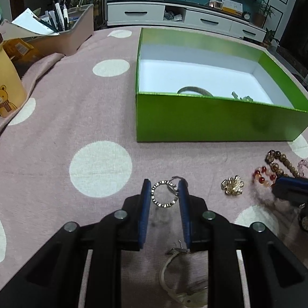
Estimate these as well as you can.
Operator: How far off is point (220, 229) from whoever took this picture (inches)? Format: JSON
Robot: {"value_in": 2.7}
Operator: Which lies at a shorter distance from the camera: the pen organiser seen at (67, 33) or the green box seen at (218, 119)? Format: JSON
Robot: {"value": "green box"}
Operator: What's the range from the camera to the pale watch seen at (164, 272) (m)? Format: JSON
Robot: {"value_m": 0.114}
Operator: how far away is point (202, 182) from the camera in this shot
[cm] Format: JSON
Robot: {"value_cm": 17.4}
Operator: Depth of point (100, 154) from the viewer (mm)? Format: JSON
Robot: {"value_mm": 182}
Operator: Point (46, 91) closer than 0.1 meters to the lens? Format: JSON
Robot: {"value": false}
